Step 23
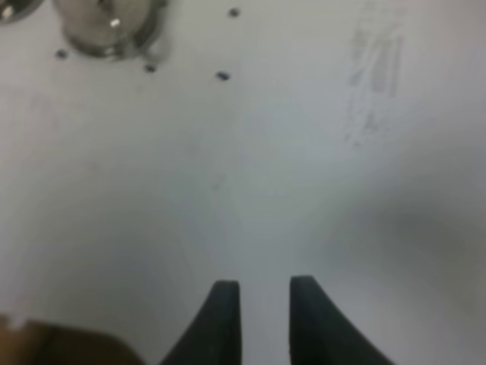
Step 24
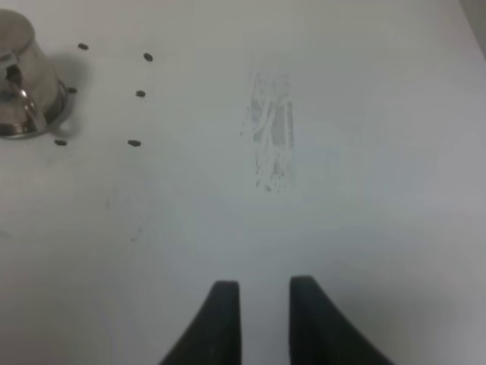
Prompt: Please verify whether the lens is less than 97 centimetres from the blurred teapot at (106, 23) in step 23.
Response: Yep.

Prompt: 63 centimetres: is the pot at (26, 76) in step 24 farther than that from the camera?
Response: Nope.

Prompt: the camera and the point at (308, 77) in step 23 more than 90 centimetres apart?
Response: Nope.

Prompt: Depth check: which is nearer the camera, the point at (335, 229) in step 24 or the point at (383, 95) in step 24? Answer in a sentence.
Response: Comparing the point at (335, 229) in step 24 with the point at (383, 95) in step 24, the nearer to the camera is the point at (335, 229) in step 24.

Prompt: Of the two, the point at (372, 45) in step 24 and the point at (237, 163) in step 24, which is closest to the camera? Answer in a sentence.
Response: Comparing how far the point at (372, 45) in step 24 and the point at (237, 163) in step 24 are from the camera, the nearer is the point at (237, 163) in step 24.

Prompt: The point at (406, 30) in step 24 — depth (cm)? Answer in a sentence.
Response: The z-distance from the camera to the point at (406, 30) in step 24 is 60.5 centimetres.

